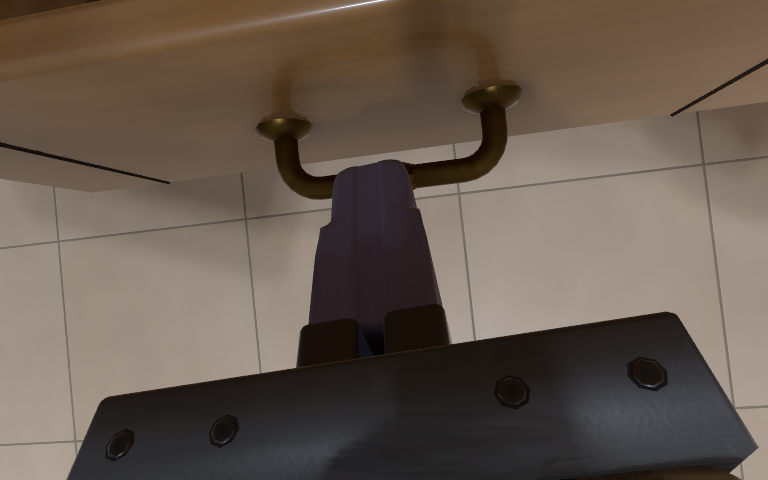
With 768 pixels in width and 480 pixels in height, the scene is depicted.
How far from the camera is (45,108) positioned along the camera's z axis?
0.135 meters

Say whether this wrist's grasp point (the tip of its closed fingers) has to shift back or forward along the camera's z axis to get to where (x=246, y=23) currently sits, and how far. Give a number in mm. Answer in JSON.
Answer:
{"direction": "back", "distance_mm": 28}

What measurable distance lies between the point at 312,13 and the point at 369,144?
0.397 ft

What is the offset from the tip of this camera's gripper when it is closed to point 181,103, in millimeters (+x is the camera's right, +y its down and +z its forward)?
(-66, -37, 11)

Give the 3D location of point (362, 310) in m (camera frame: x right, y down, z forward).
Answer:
(-0.004, 0.014, 0.084)

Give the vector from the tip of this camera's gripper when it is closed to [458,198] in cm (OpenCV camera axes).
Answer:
(10.9, -5.2, 49.9)

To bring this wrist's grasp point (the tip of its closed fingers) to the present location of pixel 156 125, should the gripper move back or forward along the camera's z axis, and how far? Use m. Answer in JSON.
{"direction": "forward", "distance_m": 0.029}

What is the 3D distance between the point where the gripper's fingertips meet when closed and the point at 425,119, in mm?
74

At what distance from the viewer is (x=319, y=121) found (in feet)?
0.576

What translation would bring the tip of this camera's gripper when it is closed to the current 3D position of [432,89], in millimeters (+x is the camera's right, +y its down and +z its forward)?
(17, -45, 22)

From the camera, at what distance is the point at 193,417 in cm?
6.8

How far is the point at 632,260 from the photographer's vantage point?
23.51 inches

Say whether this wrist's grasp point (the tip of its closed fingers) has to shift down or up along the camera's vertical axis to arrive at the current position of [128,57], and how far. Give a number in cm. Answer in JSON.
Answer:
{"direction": "up", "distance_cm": 3.8}

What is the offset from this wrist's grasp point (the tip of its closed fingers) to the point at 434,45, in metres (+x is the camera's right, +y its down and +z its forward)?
(0.014, -0.046, -0.012)

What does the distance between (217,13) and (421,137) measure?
129 millimetres

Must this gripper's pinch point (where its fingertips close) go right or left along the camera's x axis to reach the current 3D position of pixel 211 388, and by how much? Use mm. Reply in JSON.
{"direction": "left", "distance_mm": 28}

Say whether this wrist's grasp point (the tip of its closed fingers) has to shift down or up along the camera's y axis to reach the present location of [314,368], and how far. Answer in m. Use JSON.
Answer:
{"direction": "down", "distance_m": 0.029}

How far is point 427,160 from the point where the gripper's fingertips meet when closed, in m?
0.521

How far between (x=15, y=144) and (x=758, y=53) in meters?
0.274

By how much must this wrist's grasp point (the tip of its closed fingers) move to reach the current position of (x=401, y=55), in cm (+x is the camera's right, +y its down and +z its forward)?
(0.5, -4.5, -0.8)
